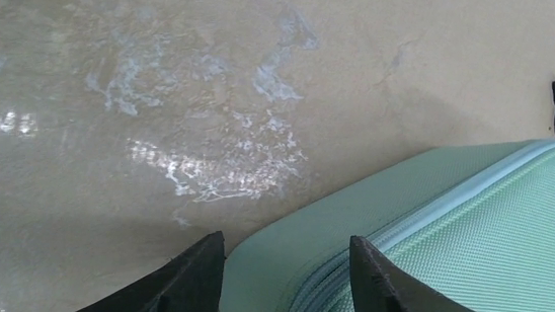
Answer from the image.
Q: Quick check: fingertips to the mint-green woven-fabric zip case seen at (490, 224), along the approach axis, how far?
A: Roughly 2.6 cm.
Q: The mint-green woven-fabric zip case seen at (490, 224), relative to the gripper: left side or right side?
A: Right, I think.
